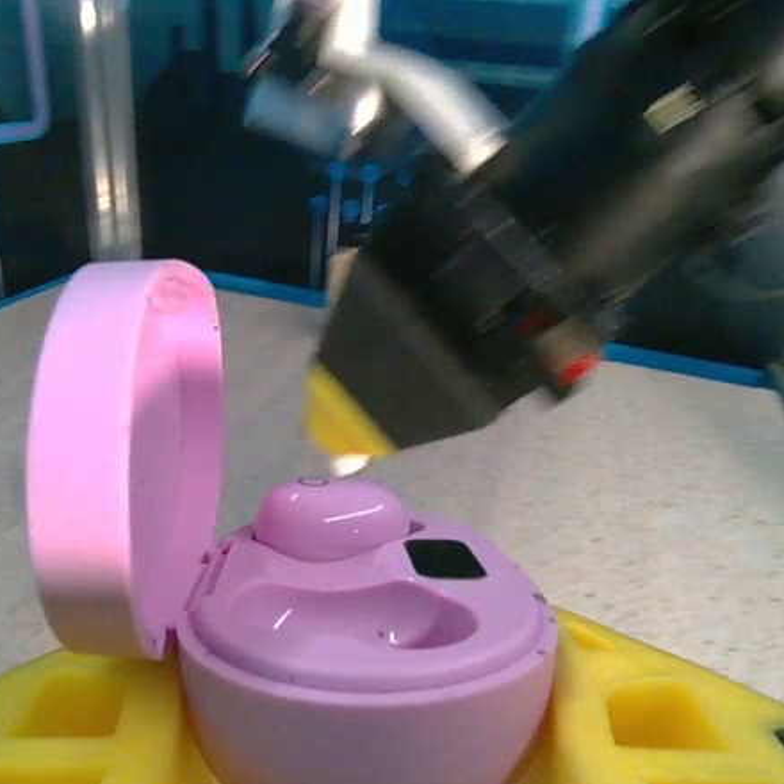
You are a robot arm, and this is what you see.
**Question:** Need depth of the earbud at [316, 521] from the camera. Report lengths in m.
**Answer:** roughly 0.076 m

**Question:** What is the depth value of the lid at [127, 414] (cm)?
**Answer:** roughly 5.2 cm

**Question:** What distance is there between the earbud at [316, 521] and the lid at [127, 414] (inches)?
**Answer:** roughly 1.2 in

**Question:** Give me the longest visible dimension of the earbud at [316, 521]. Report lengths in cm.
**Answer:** roughly 1.8 cm

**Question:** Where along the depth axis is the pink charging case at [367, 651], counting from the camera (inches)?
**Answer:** roughly 2.3 in

